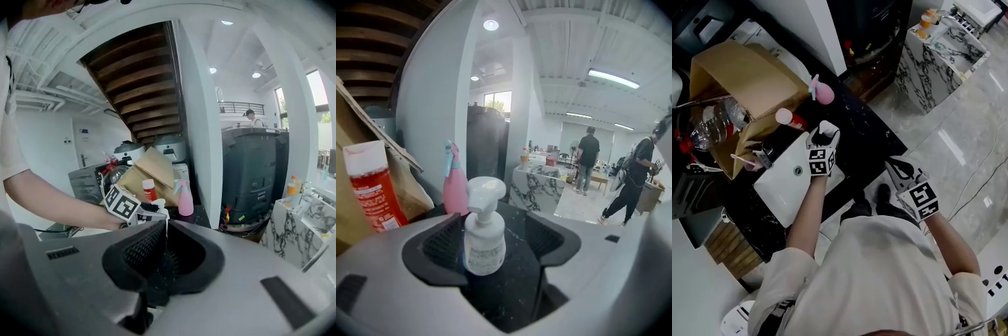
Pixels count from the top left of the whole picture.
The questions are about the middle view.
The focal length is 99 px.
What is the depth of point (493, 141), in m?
1.011
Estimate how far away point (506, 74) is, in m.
3.239
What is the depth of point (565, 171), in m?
4.173
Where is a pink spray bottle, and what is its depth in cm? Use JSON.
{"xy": [454, 187], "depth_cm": 24.2}
